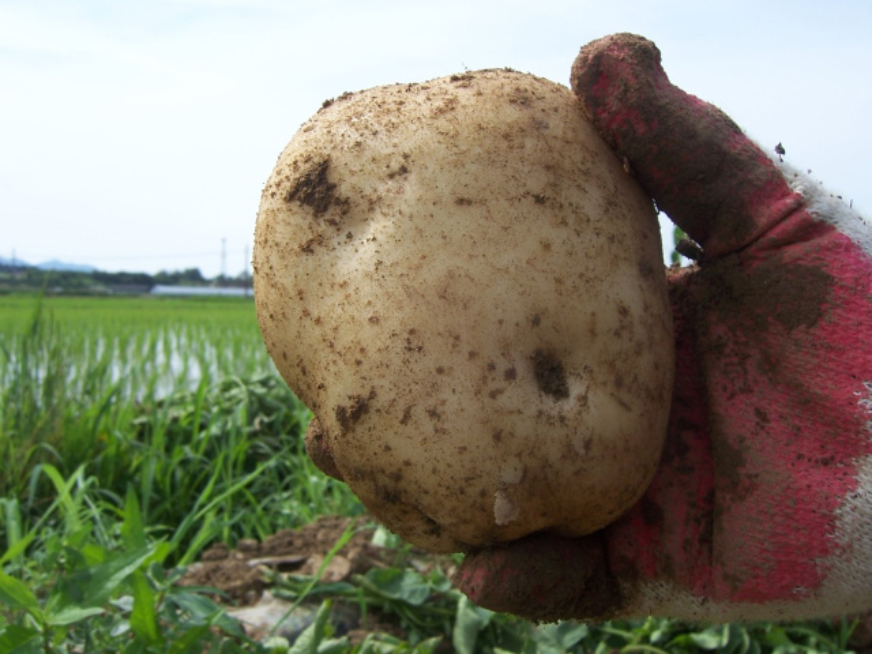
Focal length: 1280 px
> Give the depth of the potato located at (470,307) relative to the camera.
12.4 in
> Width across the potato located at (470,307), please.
4.0 in
